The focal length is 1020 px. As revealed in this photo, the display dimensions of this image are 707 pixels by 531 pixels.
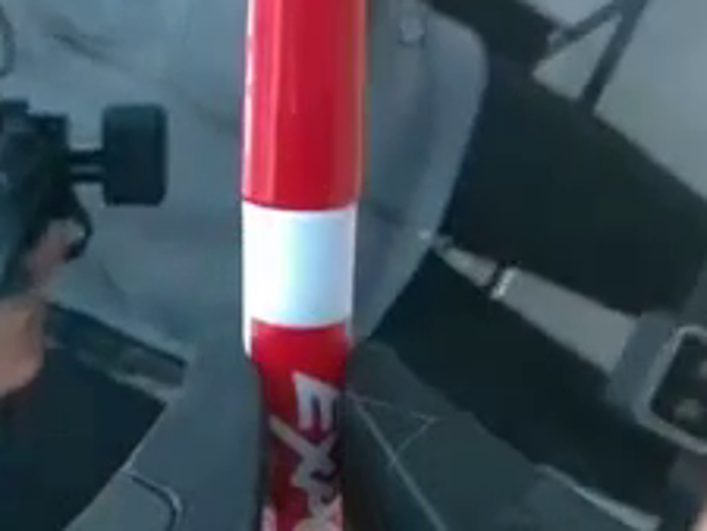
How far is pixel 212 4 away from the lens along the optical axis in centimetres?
63.3

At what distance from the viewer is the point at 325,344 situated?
0.10 metres

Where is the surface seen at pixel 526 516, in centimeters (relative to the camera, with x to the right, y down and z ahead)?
(1.1, 1.7, 7.2)

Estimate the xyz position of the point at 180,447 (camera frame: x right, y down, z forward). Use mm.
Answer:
(-14, 14, 80)

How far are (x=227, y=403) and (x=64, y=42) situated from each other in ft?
1.86

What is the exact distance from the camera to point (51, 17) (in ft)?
1.99

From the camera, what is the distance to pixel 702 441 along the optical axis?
1.444 ft

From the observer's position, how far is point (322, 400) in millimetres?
95

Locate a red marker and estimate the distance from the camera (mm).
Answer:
(309,105), 91 mm

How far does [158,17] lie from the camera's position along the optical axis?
625mm

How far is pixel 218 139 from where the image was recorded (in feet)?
2.10

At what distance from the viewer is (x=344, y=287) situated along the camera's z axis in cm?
9.8
